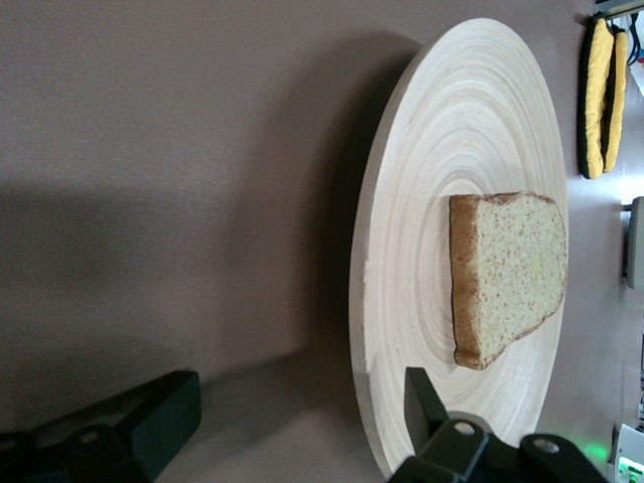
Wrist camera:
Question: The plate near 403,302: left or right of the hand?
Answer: Right.

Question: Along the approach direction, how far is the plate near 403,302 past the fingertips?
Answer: 5.2 cm.

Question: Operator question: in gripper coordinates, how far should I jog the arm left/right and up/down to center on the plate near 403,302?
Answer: Right 5.3 cm; up 2.7 cm.

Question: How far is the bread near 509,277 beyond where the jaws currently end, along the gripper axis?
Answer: 12.5 cm.

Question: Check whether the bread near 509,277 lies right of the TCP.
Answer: Yes.

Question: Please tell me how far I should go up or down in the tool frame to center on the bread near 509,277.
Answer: Up 2.8 cm.

